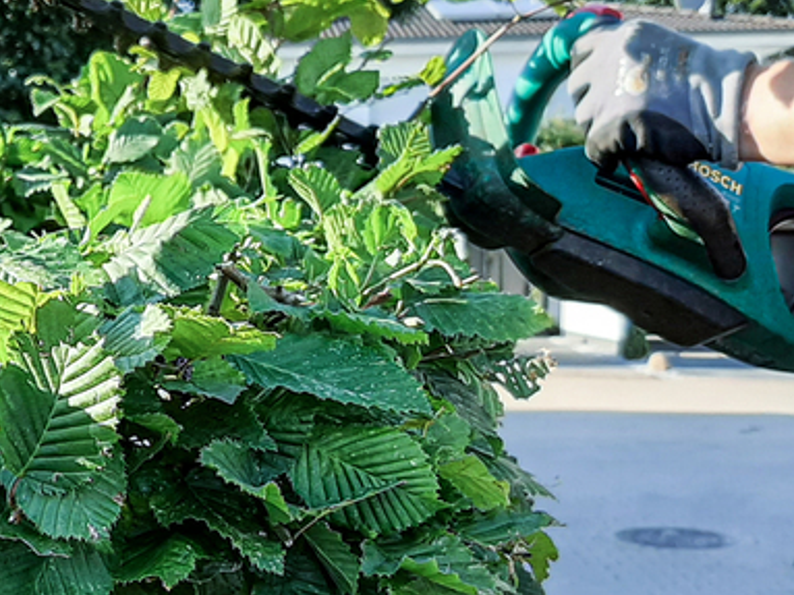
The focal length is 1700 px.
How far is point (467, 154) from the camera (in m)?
1.37
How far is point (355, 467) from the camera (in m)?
0.96
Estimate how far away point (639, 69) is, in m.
1.29
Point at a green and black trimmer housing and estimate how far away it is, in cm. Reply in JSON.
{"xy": [647, 229], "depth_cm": 141.8}
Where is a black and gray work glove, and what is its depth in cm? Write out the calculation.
Position in the image: (656, 96)
Opposite edges: (571, 73), (739, 117)
Size in pixels = sqrt((739 - 571)^2 + (117 - 73)^2) = 174 px
Actual size ≈ 13.2 cm
Depth = focal length * actual size / size in pixels = 1700 * 13.2 / 174 = 129.0 cm
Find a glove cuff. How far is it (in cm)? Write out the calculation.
Position in the image: (720, 100)
Opposite edges: (714, 48), (722, 164)
Size in pixels = sqrt((722 - 714)^2 + (164 - 48)^2) = 116 px
Actual size ≈ 8.9 cm
Depth = focal length * actual size / size in pixels = 1700 * 8.9 / 116 = 130.4 cm
